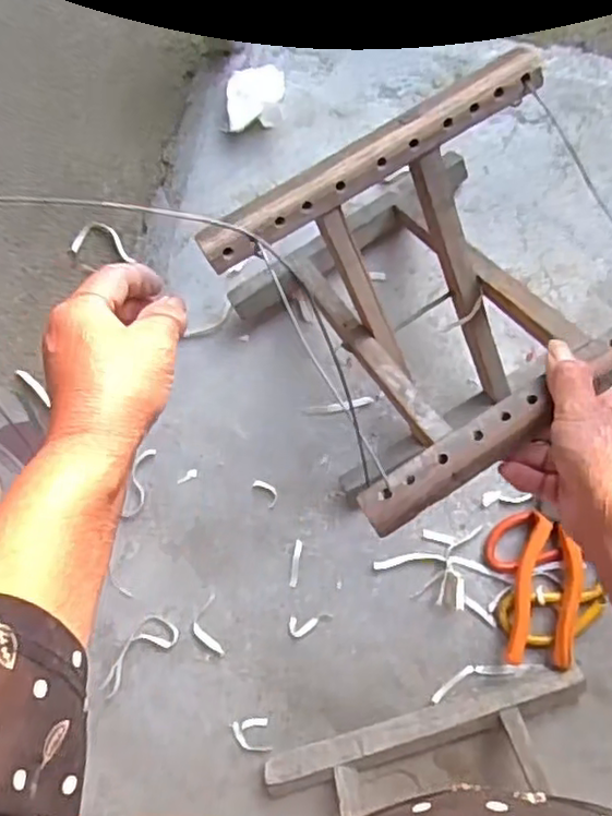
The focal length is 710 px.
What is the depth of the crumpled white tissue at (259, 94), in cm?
65.6
